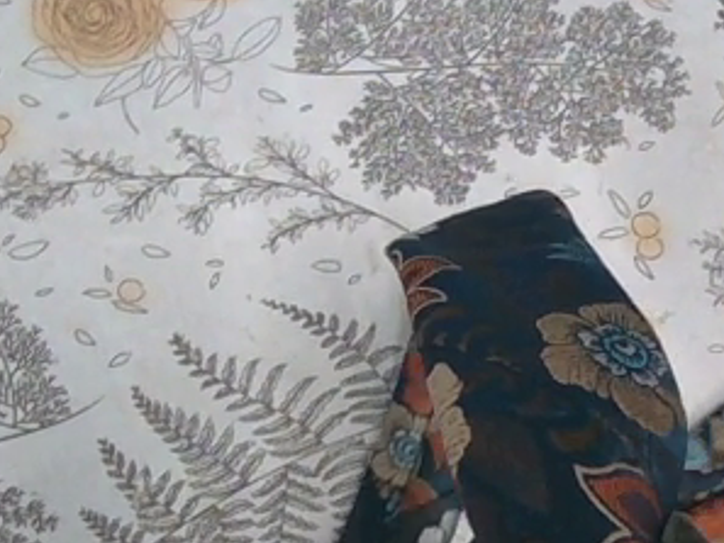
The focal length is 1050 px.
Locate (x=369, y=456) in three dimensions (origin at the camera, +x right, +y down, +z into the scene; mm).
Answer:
(3, 57, 326)

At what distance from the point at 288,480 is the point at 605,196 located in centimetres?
13.8

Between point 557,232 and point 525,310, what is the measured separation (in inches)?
0.91

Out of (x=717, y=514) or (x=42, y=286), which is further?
(x=42, y=286)

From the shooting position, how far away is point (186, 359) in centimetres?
33.7

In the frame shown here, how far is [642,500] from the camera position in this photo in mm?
125

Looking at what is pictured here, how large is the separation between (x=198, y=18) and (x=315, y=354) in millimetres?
117

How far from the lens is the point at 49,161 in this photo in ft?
1.173

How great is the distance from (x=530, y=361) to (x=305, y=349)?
199 mm

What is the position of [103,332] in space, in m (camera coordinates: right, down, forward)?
(-0.075, 0.020, 0.341)

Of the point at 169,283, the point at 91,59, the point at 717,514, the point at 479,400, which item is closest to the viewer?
the point at 479,400

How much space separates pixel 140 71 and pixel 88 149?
0.099ft

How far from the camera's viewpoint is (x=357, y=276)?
1.125 feet

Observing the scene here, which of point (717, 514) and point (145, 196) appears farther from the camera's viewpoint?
point (145, 196)

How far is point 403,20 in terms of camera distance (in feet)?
1.208

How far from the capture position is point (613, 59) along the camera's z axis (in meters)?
0.362

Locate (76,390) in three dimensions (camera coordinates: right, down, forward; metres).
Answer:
(-0.082, 0.037, 0.336)

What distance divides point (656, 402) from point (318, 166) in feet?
0.740

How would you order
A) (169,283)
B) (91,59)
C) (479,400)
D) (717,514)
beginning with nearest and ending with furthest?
(479,400), (717,514), (169,283), (91,59)

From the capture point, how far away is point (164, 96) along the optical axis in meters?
0.363

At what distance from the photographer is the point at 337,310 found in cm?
33.9

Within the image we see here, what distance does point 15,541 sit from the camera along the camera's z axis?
32.3 centimetres

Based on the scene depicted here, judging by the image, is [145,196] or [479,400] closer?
[479,400]
